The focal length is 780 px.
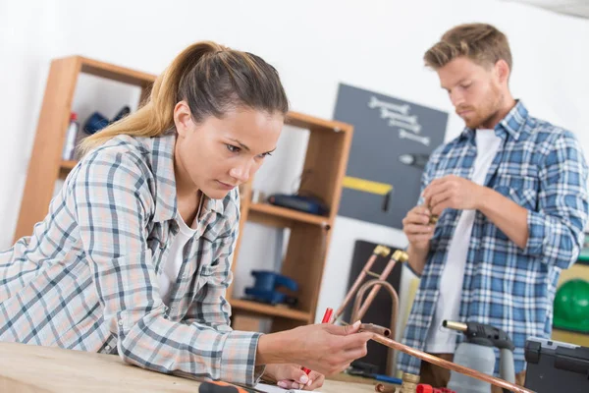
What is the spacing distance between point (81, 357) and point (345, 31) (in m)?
3.49

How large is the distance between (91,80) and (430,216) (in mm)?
2176

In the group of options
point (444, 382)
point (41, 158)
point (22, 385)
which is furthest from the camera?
point (41, 158)

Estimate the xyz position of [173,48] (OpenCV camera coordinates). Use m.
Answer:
(-0.66, -0.81, 4.25)

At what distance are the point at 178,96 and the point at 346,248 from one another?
9.42ft

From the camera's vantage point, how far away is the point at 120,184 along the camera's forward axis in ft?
4.99

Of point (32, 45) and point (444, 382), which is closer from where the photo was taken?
point (444, 382)

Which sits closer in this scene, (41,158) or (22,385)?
(22,385)

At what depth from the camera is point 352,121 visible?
458 cm

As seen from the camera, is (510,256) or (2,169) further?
(2,169)

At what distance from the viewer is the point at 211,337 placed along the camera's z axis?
4.71ft

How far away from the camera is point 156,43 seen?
4207 millimetres

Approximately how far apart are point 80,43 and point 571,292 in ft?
9.81

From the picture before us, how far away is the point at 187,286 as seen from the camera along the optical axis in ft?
5.94

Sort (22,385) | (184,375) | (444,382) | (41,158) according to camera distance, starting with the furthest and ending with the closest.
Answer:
1. (41,158)
2. (444,382)
3. (184,375)
4. (22,385)

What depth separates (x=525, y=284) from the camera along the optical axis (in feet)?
8.77

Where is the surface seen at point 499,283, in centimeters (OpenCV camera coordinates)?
(70, 30, 266)

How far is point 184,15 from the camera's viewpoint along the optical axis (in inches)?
167

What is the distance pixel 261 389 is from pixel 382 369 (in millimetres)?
2875

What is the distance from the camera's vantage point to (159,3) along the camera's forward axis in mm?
4207

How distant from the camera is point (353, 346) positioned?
4.36 ft

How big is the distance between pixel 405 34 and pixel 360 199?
3.42 ft

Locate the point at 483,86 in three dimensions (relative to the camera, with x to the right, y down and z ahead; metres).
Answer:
(0.69, -0.40, 2.83)
